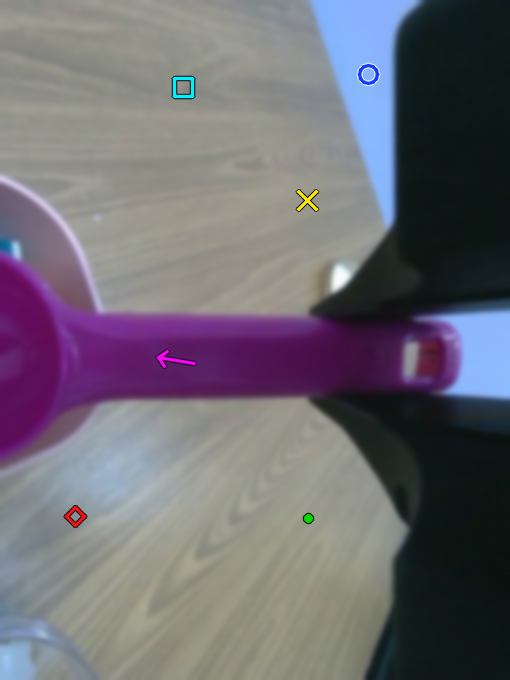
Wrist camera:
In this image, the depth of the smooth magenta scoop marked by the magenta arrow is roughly 109 millimeters.
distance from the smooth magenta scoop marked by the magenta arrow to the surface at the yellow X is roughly 340 millimeters
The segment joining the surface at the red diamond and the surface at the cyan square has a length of 286 millimeters.
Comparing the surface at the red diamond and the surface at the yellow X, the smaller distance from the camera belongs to the surface at the red diamond.
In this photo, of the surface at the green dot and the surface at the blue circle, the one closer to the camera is the surface at the green dot.
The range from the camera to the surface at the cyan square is 303 millimeters.
